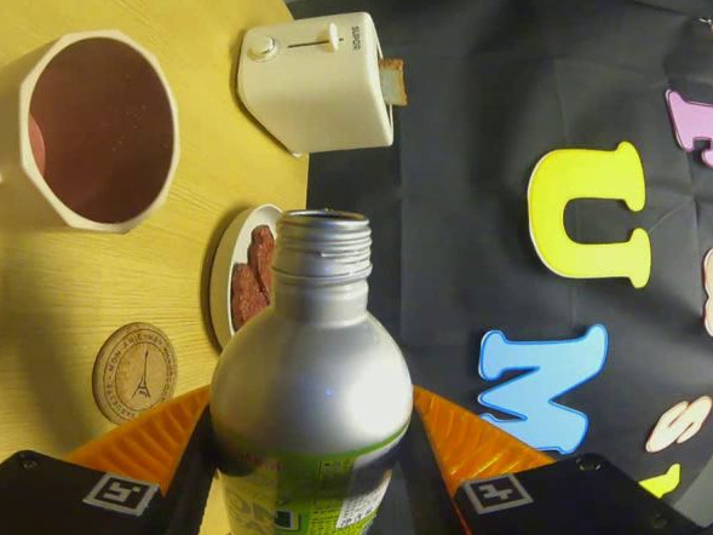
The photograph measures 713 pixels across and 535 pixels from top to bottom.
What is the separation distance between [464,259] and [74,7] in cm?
70.6

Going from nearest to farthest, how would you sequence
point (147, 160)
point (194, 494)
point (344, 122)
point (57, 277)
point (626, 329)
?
point (194, 494)
point (147, 160)
point (57, 277)
point (344, 122)
point (626, 329)

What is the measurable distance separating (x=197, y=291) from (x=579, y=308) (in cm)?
68.6

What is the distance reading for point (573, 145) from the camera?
701 millimetres

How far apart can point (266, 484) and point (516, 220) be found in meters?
0.71

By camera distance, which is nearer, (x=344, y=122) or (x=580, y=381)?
(x=344, y=122)

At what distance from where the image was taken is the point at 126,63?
11.7cm

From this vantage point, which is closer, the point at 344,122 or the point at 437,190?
the point at 344,122

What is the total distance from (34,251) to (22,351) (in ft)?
0.22

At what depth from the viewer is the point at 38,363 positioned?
165 millimetres

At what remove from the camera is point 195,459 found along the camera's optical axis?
0.303ft

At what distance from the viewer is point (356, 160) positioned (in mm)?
741

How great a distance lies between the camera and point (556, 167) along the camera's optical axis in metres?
0.70

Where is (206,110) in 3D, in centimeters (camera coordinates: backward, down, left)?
(-33.9, -17.5, 14.5)

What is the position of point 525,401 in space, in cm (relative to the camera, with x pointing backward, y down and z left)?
(-69.9, 30.8, -34.0)

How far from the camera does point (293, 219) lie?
0.10m

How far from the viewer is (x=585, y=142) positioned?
2.294 feet

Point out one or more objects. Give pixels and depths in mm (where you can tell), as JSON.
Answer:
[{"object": "white cup", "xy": [99, 132]}, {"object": "bottle", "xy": [310, 389], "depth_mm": 96}, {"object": "round wooden coaster", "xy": [134, 373], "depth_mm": 238}, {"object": "small white toaster", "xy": [320, 81], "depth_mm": 375}, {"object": "small white plate", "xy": [223, 264], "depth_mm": 343}]
